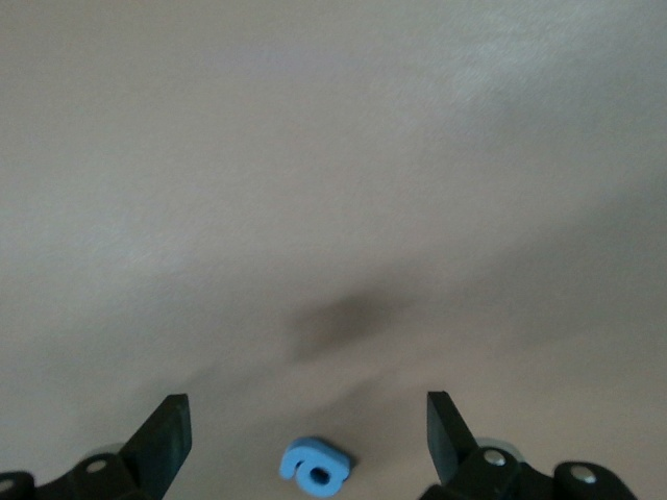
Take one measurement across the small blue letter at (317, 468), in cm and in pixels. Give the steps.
Real span ≈ 3.3 cm
Opposite edges: (285, 451), (342, 482)
Apparent span = √((342 - 285)² + (482 - 451)²) = 65 px
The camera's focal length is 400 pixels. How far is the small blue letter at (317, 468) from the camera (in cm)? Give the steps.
Distance from the camera = focal length · real span / apparent span = 400 · 3.3 / 65 = 20.3 cm
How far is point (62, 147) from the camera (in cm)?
19.6
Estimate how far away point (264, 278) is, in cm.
19.9
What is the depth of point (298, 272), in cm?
19.8
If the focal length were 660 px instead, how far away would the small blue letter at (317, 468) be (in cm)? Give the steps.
Distance from the camera = focal length · real span / apparent span = 660 · 3.3 / 65 = 33.5 cm
